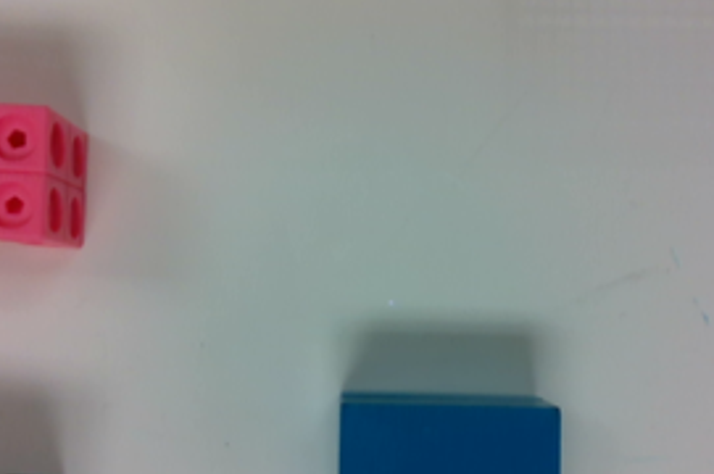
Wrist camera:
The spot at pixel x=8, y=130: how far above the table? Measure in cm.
~3.1 centimetres
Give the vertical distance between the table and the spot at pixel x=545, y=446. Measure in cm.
~3.2 centimetres
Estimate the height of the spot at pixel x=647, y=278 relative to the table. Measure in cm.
~0.0 centimetres
